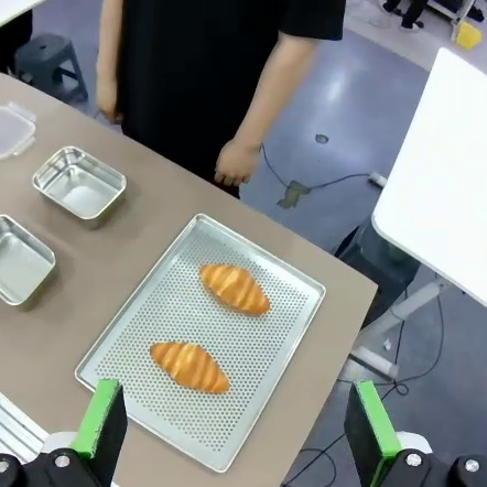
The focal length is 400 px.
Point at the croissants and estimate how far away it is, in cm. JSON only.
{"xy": [191, 366], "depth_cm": 63.9}
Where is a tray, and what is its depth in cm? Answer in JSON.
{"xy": [260, 353], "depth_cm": 71.6}
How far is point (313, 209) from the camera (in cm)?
199.7
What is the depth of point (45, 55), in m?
1.68
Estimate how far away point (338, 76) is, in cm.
254.4
